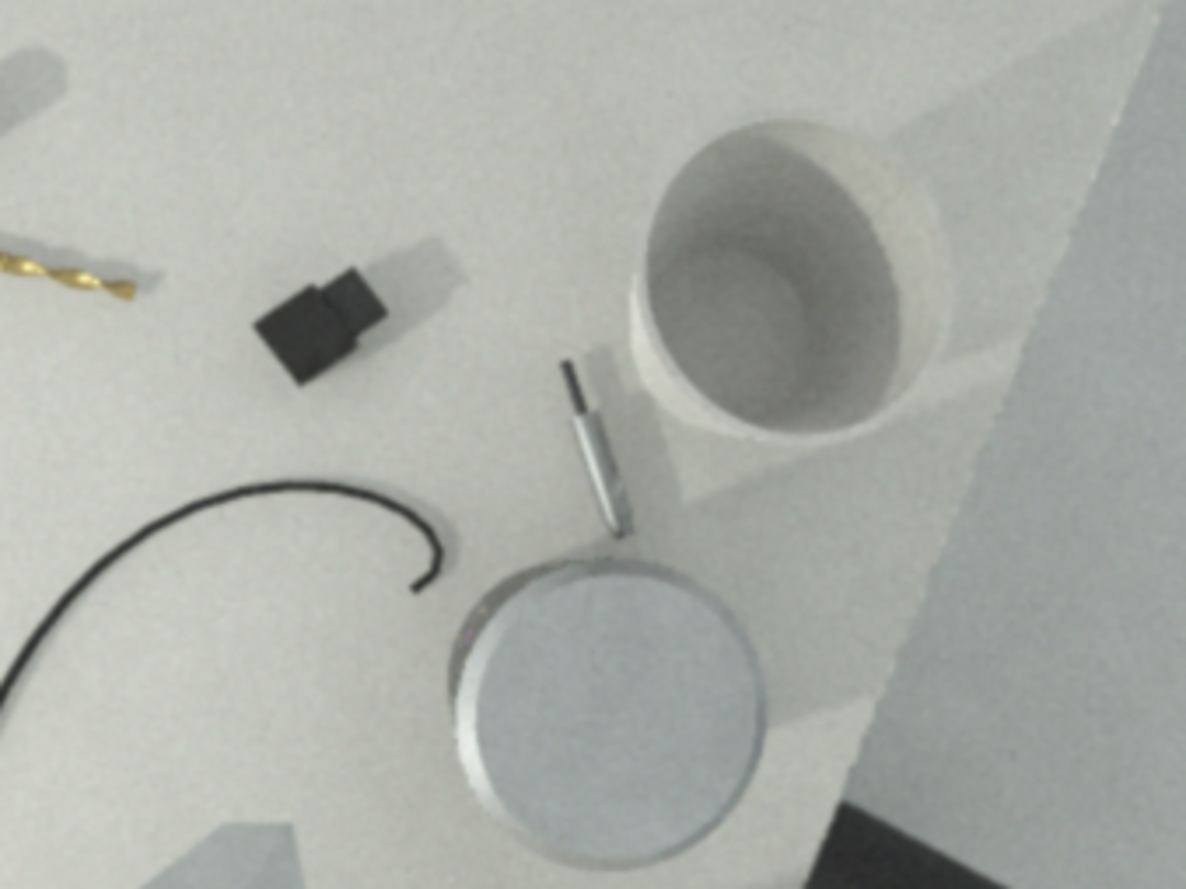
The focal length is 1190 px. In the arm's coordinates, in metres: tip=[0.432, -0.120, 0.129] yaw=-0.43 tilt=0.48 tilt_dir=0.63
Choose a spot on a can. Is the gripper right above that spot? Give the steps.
Can: at (606, 712)
Going straight down, the gripper lands at: (596, 689)
Offset right in the image ≈ 0.003 m
Offset up in the image ≈ -0.005 m
Image right, in the arm's axes = (cos(yaw), sin(yaw)) = (cos(-0.43), sin(-0.43)) = (0.909, -0.417)
Image up, in the arm's axes = (-sin(yaw), cos(yaw)) = (0.417, 0.909)
Move = offset right × image right + offset up × image up = 0.003 × (0.909, -0.417) + (-0.005) × (0.417, 0.909) = (0.001, -0.006) m
Goal = tip + move = (0.432, -0.120) + (0.001, -0.006) = (0.433, -0.126) m
Length of the move = √(0.001² + (-0.006)²) = 0.006 m
Lined up (within 0.02 m)? 0.006 < 0.02, so yes
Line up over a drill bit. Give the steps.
Drill bit: at (8, 264)
Going straight down, the gripper lands at: (596, 689)
Offset right in the image ≈ -0.152 m
Offset up in the image ≈ 0.116 m
Image right, in the arm's axes = (cos(yaw), sin(yaw)) = (cos(-0.43), sin(-0.43)) = (0.909, -0.417)
Image up, in the arm's axes = (-sin(yaw), cos(yaw)) = (0.417, 0.909)
Move = offset right × image right + offset up × image up = -0.152 × (0.909, -0.417) + 0.116 × (0.417, 0.909) = (-0.090, 0.169) m
Goal = tip + move = (0.432, -0.120) + (-0.090, 0.169) = (0.342, 0.049) m
Length of the move = √((-0.090)² + 0.169²) = 0.191 m
Lined up to begin with (within 0.02 m)? 0.191 ≥ 0.02, so no
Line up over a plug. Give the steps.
Plug: at (599, 460)
Going straight down, the gripper lands at: (596, 689)
Offset right in the image ≈ 0.016 m
Offset up in the image ≈ 0.062 m
Image right, in the arm's axes = (cos(yaw), sin(yaw)) = (cos(-0.43), sin(-0.43)) = (0.909, -0.417)
Image up, in the arm's axes = (-sin(yaw), cos(yaw)) = (0.417, 0.909)
Move = offset right × image right + offset up × image up = 0.016 × (0.909, -0.417) + 0.062 × (0.417, 0.909) = (0.040, 0.050) m
Goal = tip + move = (0.432, -0.120) + (0.040, 0.050) = (0.472, -0.070) m
Length of the move = √(0.040² + 0.050²) = 0.064 m
Lined up to begin with (within 0.02 m)? 0.064 ≥ 0.02, so no
